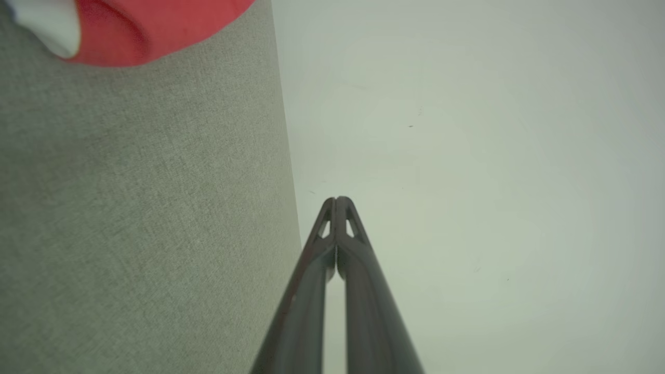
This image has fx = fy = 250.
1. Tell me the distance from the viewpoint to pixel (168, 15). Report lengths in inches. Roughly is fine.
5 inches
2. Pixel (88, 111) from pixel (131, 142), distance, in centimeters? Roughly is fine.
3 centimeters
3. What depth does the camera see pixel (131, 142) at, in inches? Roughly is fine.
6 inches
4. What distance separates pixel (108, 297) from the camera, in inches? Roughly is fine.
5 inches
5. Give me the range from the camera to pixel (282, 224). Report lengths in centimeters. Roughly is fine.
45 centimeters
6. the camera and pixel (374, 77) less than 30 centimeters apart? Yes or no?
no
